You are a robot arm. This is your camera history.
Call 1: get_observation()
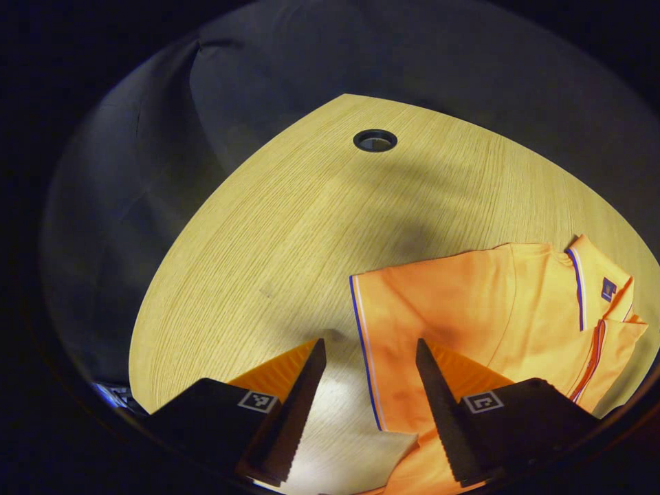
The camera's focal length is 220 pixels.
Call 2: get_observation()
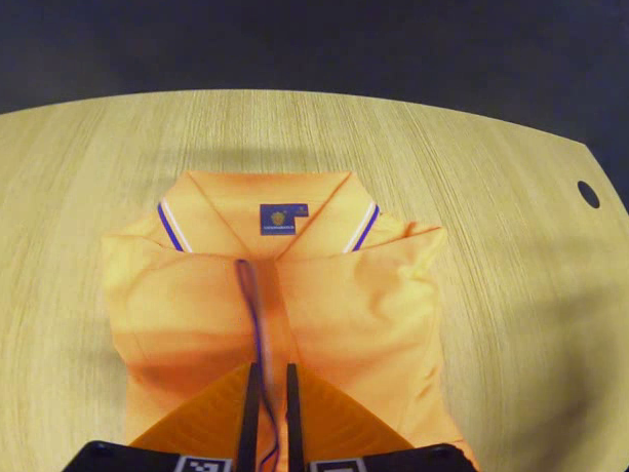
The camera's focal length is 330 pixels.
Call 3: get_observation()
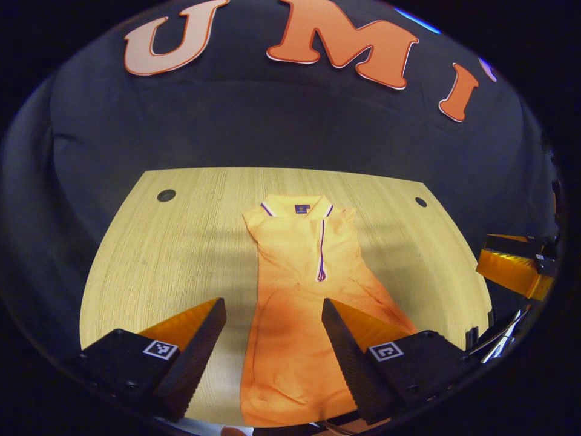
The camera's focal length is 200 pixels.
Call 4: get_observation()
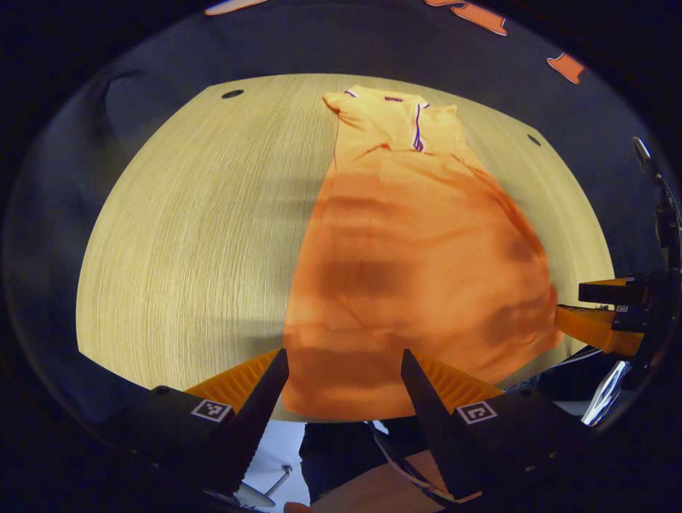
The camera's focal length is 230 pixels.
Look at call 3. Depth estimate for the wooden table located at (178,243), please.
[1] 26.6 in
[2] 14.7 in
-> 2
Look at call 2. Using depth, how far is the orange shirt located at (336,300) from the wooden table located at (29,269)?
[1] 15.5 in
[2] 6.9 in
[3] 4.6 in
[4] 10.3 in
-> 4
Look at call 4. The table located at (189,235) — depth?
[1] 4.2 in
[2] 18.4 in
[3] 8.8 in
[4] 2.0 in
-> 3
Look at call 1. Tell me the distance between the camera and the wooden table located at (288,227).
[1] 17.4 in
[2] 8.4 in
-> 2
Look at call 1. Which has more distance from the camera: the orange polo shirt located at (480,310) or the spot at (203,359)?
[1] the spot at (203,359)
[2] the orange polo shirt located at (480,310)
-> 1
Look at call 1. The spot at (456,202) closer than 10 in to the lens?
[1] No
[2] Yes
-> 2
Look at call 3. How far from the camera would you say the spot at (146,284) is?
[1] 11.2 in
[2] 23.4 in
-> 1
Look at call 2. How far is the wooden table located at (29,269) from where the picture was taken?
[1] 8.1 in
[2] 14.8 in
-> 1
